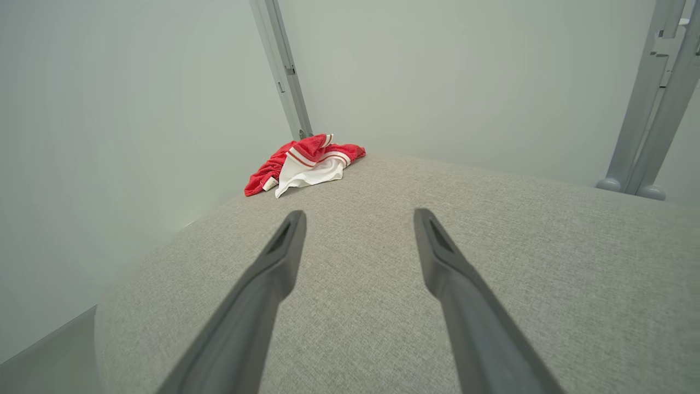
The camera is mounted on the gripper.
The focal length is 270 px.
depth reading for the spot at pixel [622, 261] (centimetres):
21.2
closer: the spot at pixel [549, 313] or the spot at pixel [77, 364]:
spot at pixel [549, 313]
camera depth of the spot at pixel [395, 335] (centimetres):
20.1
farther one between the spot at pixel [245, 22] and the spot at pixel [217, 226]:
spot at pixel [245, 22]
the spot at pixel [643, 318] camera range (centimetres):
17.2
